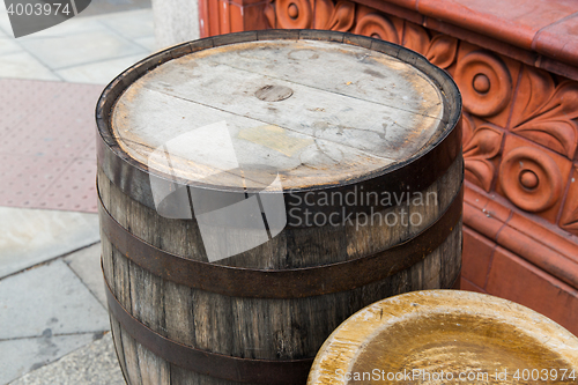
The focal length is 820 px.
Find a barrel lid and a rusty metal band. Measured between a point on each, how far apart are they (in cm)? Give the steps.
Barrel lid: pixel (279, 113), depth ≈ 127.8 cm
Rusty metal band: pixel (367, 183), depth ≈ 112.5 cm
Offset across the image ≈ 16.5 cm
Depth offset = 127.8 - 112.5 = 15.3 cm
Distance = √(offset across the image² + depth offset²) = √(16.5² + 15.3²) = 22.5 cm
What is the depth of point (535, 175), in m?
1.590
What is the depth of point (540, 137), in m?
1.562
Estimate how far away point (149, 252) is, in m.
1.194
